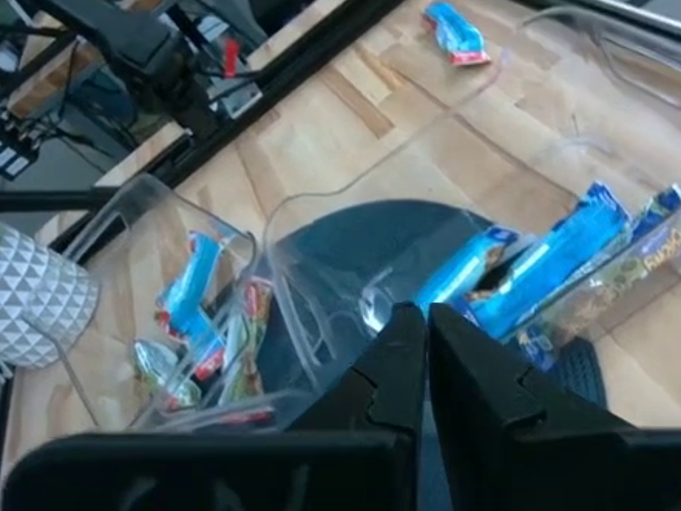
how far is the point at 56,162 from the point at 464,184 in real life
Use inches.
64.2 inches
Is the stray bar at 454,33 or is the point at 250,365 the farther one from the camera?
the stray bar at 454,33
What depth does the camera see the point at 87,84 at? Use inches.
62.9 inches
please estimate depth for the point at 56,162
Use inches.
66.0 inches
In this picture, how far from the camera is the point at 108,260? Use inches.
26.5 inches
